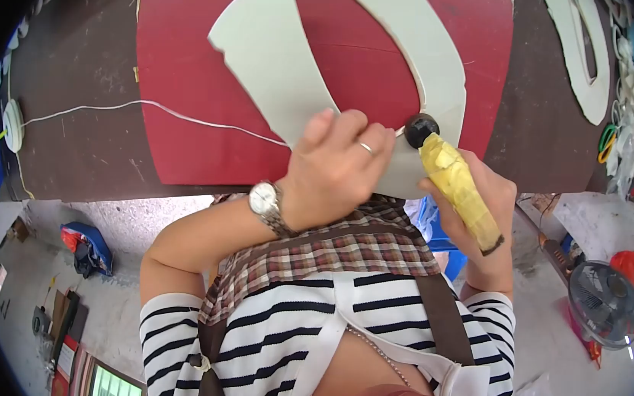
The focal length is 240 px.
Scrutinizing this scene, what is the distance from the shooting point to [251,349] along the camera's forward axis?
148 mm

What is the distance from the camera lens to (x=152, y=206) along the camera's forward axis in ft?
3.60

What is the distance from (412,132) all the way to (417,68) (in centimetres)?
6.4

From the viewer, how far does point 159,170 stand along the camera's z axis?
0.24 m

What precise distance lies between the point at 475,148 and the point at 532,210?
163.6cm

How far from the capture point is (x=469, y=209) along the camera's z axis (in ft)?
0.44

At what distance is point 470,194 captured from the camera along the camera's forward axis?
0.442 feet

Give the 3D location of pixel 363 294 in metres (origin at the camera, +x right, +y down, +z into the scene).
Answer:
(0.040, 0.084, 0.190)

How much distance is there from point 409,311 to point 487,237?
98 millimetres

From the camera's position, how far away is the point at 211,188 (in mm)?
275

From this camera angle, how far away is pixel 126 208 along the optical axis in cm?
108.2

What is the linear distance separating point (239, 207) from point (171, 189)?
117 millimetres

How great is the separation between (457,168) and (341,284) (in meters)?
0.13

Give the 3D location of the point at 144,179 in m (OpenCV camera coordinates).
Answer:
(-0.237, -0.028, 0.259)

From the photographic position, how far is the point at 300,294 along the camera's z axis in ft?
0.57

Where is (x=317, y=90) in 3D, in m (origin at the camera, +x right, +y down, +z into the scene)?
(-0.001, -0.084, 0.170)

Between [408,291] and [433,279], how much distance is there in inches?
1.22

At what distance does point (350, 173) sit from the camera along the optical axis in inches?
6.98
